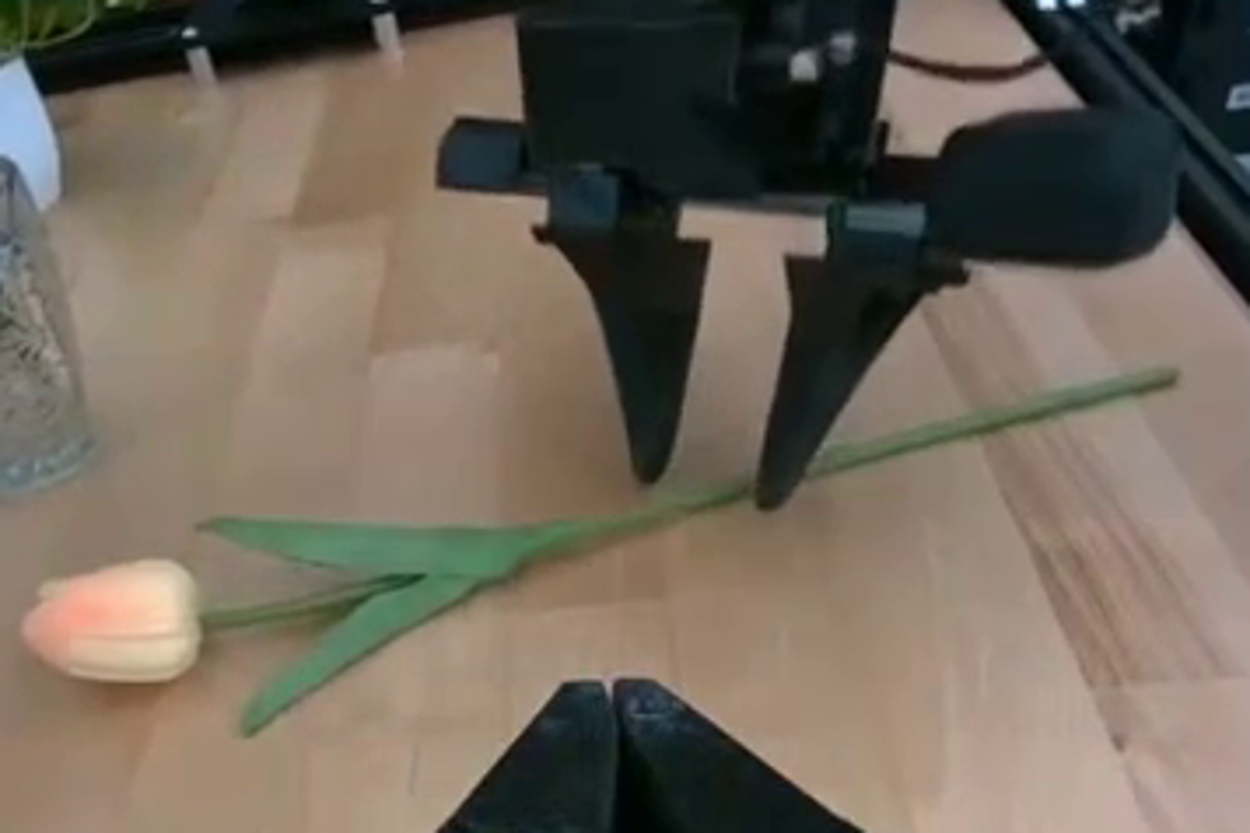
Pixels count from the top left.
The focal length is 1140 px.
Query: Length of the straight line joining the green flower leaf at column 411, row 603 and the peach tulip at column 117, row 631 (inches)? Roughly is fine.
Result: About 3 inches.
Query: Can you estimate how long the peach tulip is (inches)? Roughly is fine.
Result: Somewhere around 2 inches.
